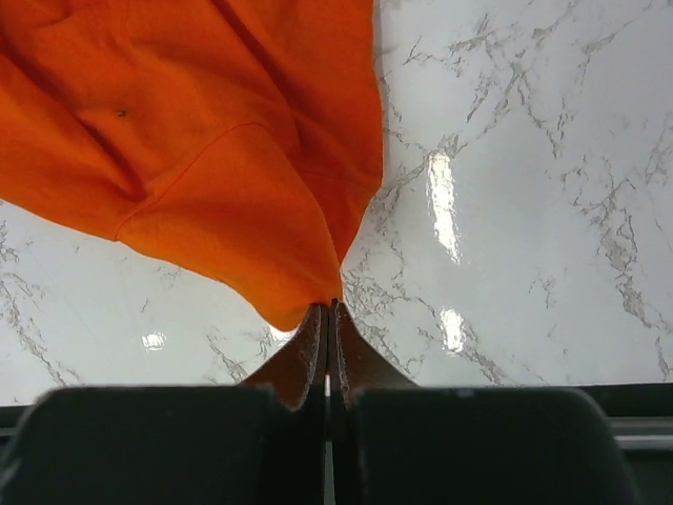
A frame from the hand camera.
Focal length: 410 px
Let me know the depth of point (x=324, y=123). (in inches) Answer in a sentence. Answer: Point (x=324, y=123) is at a depth of 9.2 inches.
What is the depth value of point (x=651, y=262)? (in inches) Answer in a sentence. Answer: From the viewpoint of this photo, point (x=651, y=262) is 9.3 inches away.
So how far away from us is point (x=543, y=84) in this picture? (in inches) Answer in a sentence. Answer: The estimated depth of point (x=543, y=84) from the camera is 8.7 inches.
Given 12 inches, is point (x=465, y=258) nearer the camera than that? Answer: Yes
